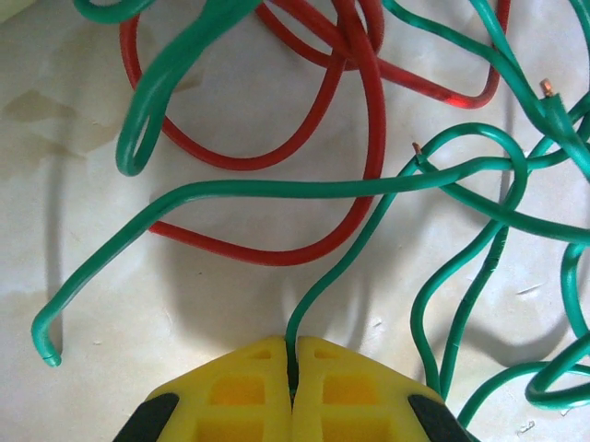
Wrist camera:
Question: If I'm looking through this camera, how far away is the spot at column 551, row 103 (m)? Answer in JSON.
Answer: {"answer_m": 0.085}

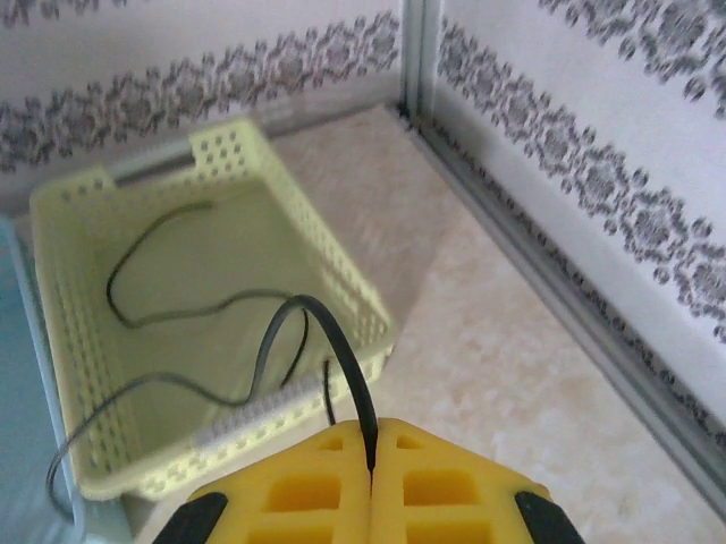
Question: If I'm looking through this camera, how far away is the spot at column 398, row 482 (m)? Answer in JSON.
Answer: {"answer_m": 0.067}

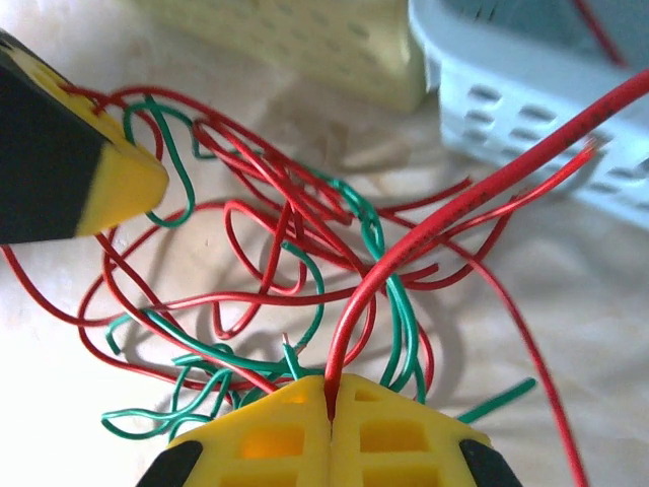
Question: If I'm looking through this camera, how far away is the spot at column 186, row 319 (m)? Answer in JSON.
Answer: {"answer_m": 0.183}

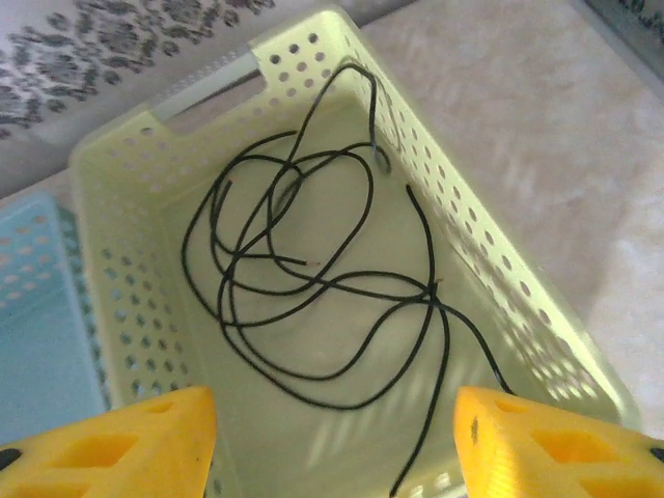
Question: If I'm looking through this camera, how far away is the spot at column 577, row 59 (m)? Answer in JSON.
Answer: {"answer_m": 0.302}

